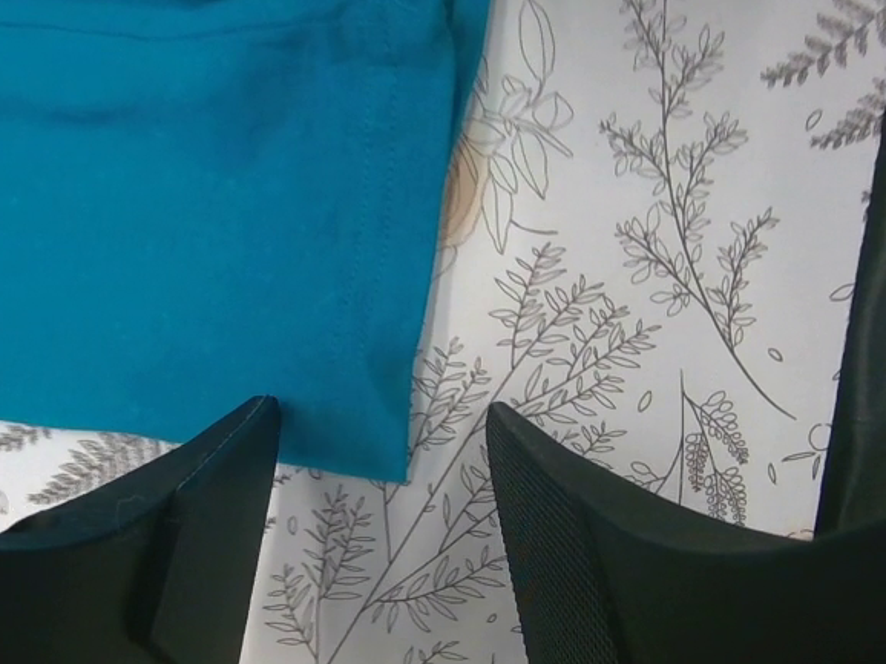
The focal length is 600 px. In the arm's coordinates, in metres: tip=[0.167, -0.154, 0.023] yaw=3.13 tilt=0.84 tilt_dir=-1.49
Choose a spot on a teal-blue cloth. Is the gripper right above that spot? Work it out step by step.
Teal-blue cloth: pixel (175, 169)
Going straight down, the gripper lands at: (381, 407)
Offset right in the picture ≈ -0.056 m
Offset up in the picture ≈ 0.062 m
Picture right, in the arm's axes = (cos(yaw), sin(yaw)) = (cos(3.13), sin(3.13)) = (-1.000, 0.012)
Picture up, in the arm's axes = (-sin(yaw), cos(yaw)) = (-0.012, -1.000)
Move = offset right · picture right + offset up · picture up = -0.056 · (-1.000, 0.012) + 0.062 · (-0.012, -1.000) = (0.055, -0.063) m
Target = tip + move = (0.167, -0.154) + (0.055, -0.063) = (0.222, -0.217) m
Distance to move = √(0.055² + (-0.063)²) = 0.084 m
Lined up (within 0.02 m)? 0.084 ≥ 0.02, so no
